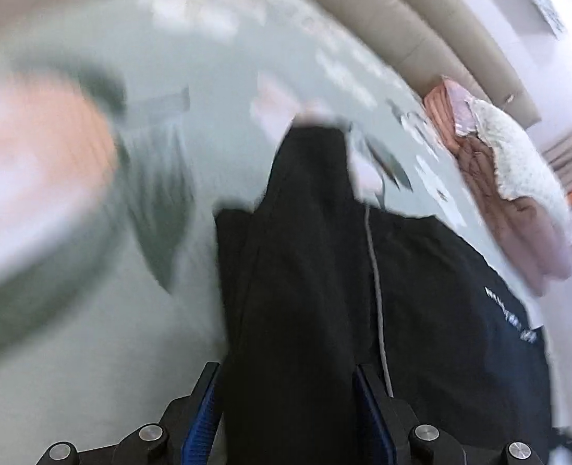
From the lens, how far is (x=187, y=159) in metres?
0.245

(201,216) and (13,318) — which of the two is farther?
(201,216)

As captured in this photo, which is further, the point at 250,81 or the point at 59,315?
the point at 250,81

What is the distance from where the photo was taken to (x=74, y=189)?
0.560ft

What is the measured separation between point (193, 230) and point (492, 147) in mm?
1276

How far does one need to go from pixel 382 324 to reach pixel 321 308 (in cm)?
5.9

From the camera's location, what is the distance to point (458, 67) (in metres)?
1.455

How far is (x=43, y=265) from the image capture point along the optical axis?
0.137 metres

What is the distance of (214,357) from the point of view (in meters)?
0.172

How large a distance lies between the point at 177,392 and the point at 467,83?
1991 millimetres

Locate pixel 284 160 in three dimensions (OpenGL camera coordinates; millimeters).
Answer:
(-1, 42, -184)

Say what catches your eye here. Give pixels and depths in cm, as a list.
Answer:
- folded black garment [297, 294]: 12.3 cm

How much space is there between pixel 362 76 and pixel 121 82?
80.7 cm

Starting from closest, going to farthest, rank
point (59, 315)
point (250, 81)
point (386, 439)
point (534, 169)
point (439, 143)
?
point (386, 439) → point (59, 315) → point (250, 81) → point (534, 169) → point (439, 143)

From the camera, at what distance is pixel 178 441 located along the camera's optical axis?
0.209 feet

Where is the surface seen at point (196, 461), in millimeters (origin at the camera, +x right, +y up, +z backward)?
(-24, -58, -66)

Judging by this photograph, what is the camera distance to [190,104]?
11.45 inches

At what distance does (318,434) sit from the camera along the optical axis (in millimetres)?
90
